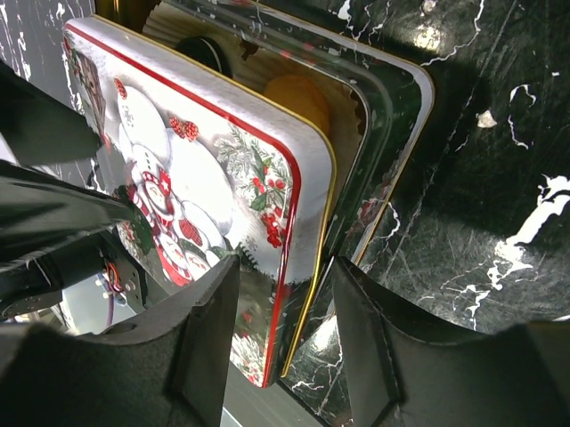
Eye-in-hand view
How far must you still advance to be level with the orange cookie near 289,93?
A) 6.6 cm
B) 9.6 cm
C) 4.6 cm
C)
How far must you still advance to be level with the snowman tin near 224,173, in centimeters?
1.6 cm
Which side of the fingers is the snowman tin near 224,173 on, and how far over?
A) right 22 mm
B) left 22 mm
B)
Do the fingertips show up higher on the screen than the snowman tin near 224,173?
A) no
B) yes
A)
